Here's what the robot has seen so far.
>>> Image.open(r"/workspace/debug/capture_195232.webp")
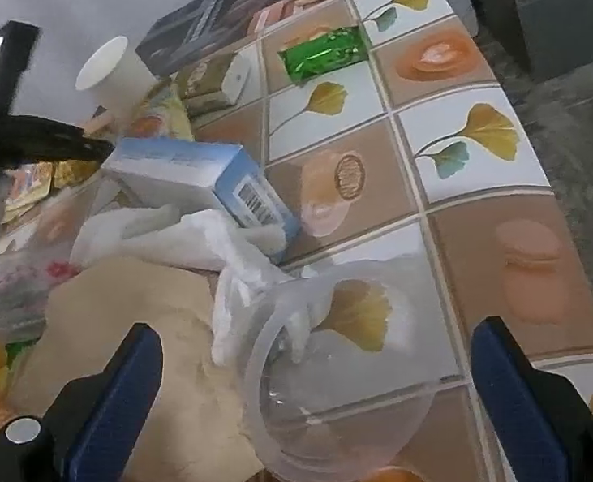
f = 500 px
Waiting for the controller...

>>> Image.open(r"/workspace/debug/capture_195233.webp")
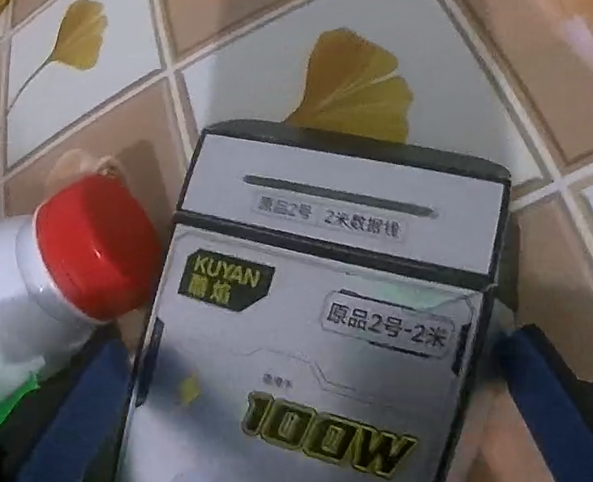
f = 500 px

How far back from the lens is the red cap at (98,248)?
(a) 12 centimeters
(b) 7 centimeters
a
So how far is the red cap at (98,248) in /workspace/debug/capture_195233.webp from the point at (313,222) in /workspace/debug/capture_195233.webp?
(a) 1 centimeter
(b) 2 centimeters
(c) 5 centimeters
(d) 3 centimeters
c
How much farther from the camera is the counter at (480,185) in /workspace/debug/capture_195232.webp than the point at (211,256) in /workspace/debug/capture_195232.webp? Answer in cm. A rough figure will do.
3 centimeters.
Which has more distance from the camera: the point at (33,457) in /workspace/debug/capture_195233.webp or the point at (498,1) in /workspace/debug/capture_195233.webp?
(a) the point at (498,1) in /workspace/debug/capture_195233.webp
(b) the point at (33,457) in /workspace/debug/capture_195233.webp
a
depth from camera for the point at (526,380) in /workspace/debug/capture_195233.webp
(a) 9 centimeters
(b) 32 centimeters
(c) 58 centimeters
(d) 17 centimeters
a
